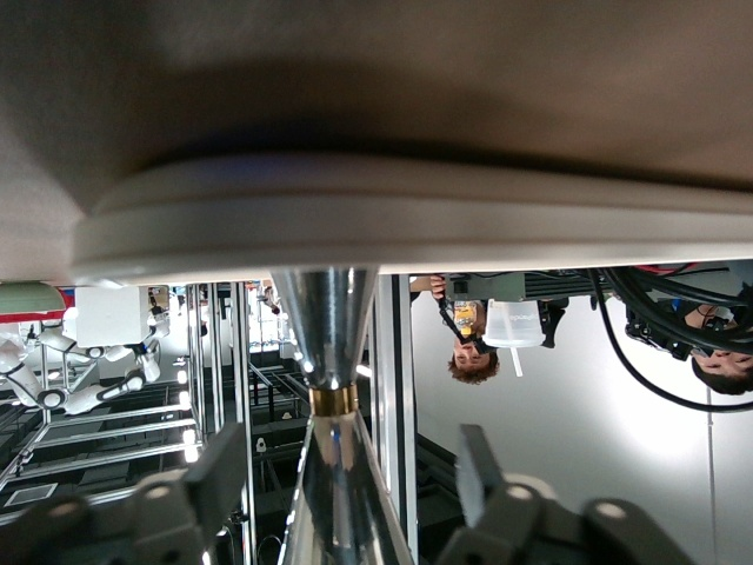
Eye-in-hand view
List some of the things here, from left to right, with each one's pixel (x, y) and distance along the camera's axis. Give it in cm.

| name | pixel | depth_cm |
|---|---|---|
| silver metal jigger | [342, 512] | 13.3 |
| white plastic container | [508, 325] | 88.6 |

